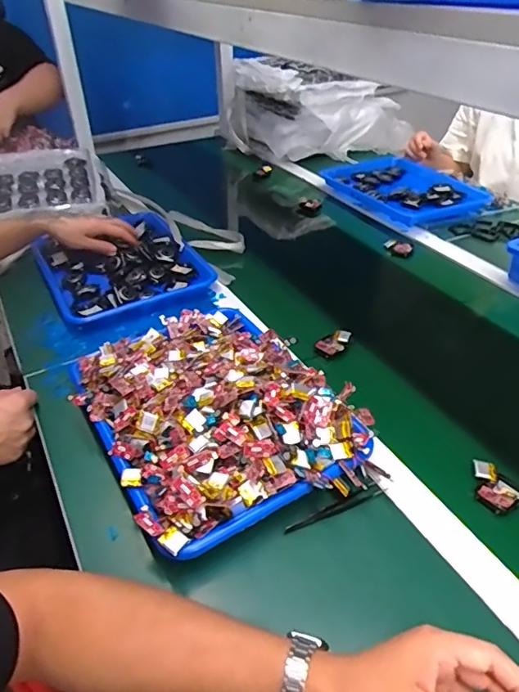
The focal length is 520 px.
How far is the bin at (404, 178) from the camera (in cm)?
117.5
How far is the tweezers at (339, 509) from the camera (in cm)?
52.1
